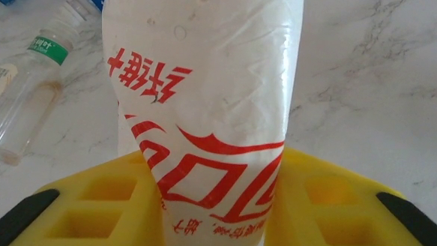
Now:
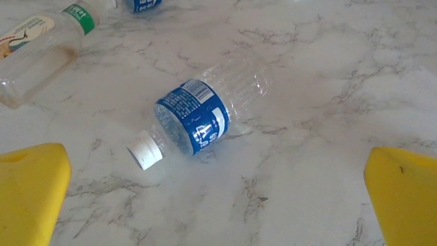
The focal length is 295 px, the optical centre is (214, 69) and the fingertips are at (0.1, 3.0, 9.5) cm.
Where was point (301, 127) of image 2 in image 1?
[319, 100]
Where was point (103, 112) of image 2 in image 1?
[97, 145]
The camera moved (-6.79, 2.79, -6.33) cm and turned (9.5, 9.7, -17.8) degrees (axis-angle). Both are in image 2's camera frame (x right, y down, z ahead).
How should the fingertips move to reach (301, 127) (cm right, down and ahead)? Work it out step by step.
Match in image 1: (319, 100)
Lens distortion: small
Corrected for the turn = (319, 100) rotated by (-9.5, -9.7, 17.8) degrees = (247, 171)
Shift in x = 247 - 301 = -54 px
Pixels from centre = 247 - 214 = 33 px
Depth = (focal length * move right - pixels from centre * move ahead) / shift = (295 * (-6.79) - 33 * (-6.33)) / (-54) = (-2003.05 - (-208.89)) / (-54) = -1794.16 / (-54) = 33.2 cm
Right of the camera = (x - centre x) * depth / focal length = (301 - 214) * 33.2 / 295 = 9.8 cm
Down from the camera = (y - centre y) * depth / focal length = (127 - 69) * 33.2 / 295 = 6.5 cm
Offset = (right, down, depth) - fingertips = (9.8, 6.5, 33.2) - (0.1, 3.0, 9.5) = (9.7, 3.5, 23.7) cm
Between the fingers? no
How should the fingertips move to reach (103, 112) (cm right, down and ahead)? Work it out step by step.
Match in image 1: (97, 145)
Lens distortion: small
Corrected for the turn = (97, 145) rotated by (-9.5, -9.7, 17.8) degrees = (-2, 155)
Shift in x = -2 - 103 = -105 px
Pixels from centre = -2 - 214 = -216 px
Depth = (focal length * move right - pixels from centre * move ahead) / shift = (295 * (-6.79) - (-216) * (-6.33)) / (-105) = (-2003.05 - 1367.28) / (-105) = -3370.33 / (-105) = 32.1 cm
Right of the camera ~ -12.2 cm
Down from the camera ~ 4.8 cm
Offset = (right, down, depth) - fingertips = (-12.2, 4.8, 32.1) - (0.1, 3.0, 9.5) = (-12.3, 1.8, 22.6) cm
Between the fingers? no
